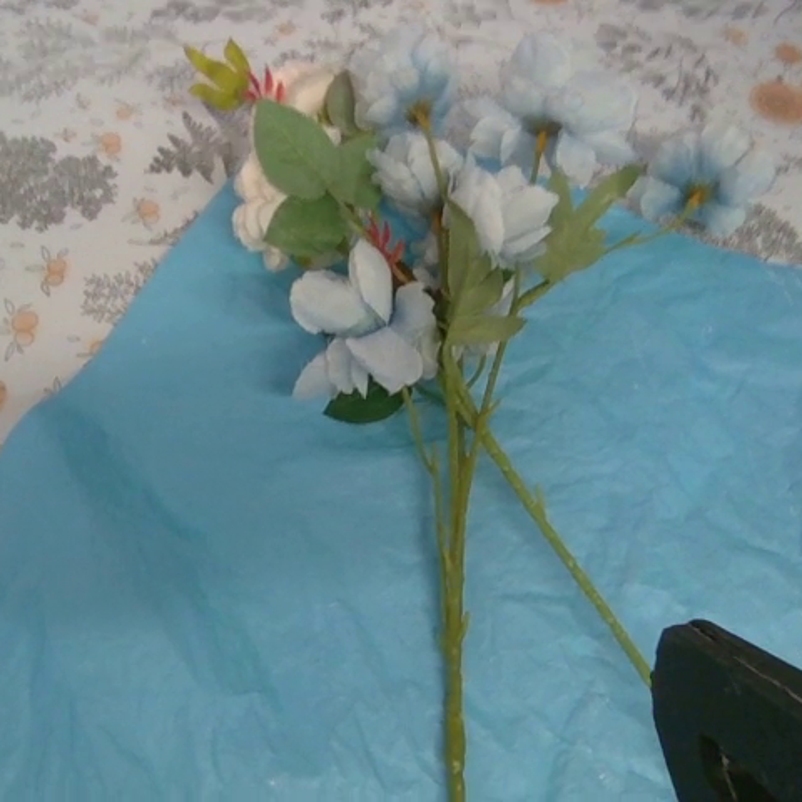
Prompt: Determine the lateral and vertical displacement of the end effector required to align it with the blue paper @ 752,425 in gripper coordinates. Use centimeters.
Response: It's 21.5 centimeters right and 9.0 centimeters down.

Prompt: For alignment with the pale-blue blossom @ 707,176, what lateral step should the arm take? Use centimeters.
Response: Close to 20.6 centimeters right.

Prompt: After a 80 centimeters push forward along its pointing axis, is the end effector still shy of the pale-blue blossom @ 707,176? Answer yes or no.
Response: no

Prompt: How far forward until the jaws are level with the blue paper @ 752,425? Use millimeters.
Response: I'd say 247 millimeters.

